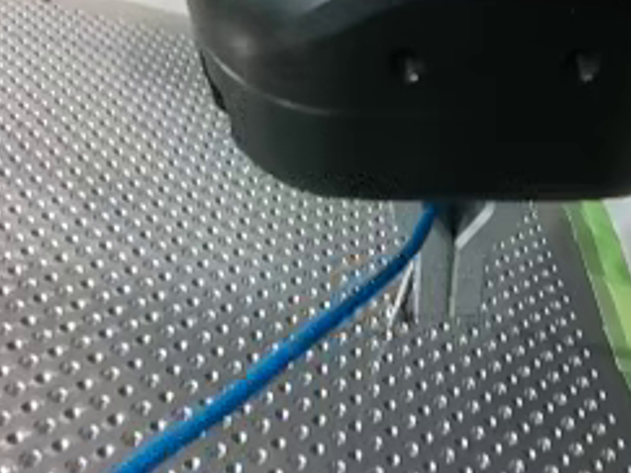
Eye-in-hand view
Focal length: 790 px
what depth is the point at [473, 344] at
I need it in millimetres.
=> The camera is 500 millimetres from the point at [473, 344].
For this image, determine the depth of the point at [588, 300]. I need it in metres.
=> Approximately 0.575 metres.
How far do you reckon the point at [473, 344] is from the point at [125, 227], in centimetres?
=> About 23.9 centimetres, straight-line.
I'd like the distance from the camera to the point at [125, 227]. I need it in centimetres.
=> It's roughly 53.1 centimetres from the lens.
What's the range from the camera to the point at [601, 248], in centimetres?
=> 64.7 centimetres or so.
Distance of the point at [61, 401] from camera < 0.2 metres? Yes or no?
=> no
